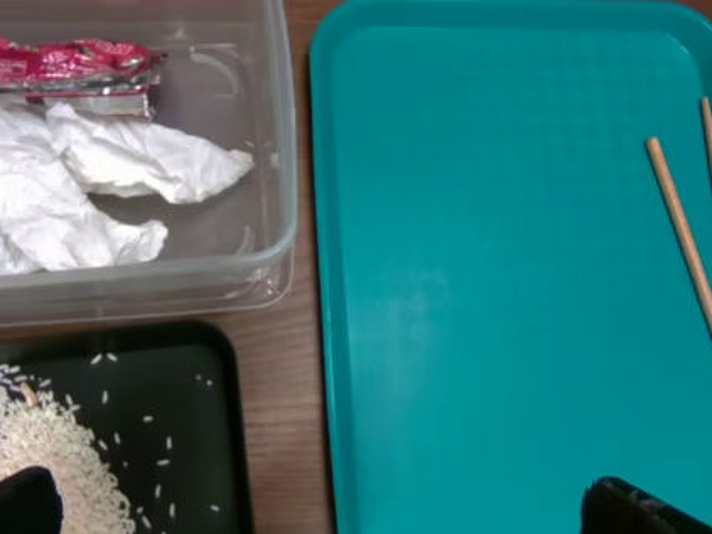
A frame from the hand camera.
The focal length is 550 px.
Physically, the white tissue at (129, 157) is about 3.9 in in length.
